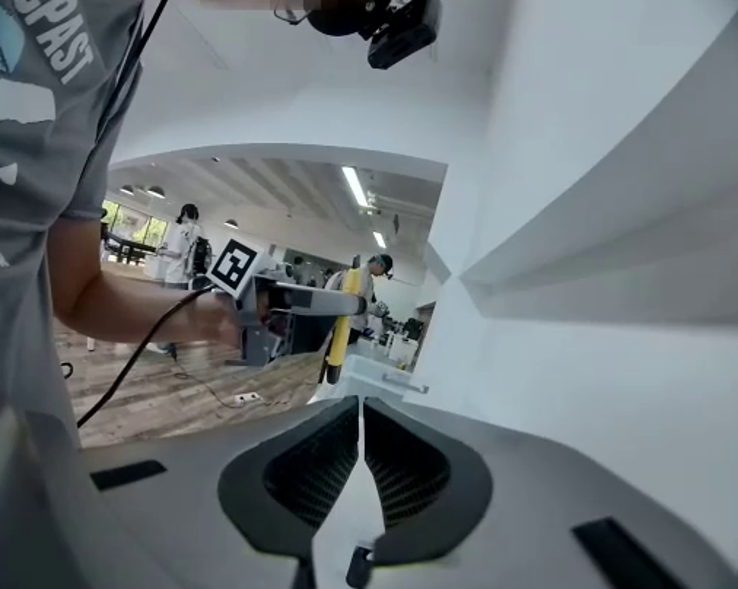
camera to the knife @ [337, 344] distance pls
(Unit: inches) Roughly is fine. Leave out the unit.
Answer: 11
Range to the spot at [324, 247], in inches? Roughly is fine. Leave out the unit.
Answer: 176
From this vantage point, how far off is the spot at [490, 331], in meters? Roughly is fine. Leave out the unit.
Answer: 0.78
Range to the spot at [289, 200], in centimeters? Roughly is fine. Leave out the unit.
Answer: 416
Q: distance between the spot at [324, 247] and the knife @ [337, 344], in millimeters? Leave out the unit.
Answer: 4424
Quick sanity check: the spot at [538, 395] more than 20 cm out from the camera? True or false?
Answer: true
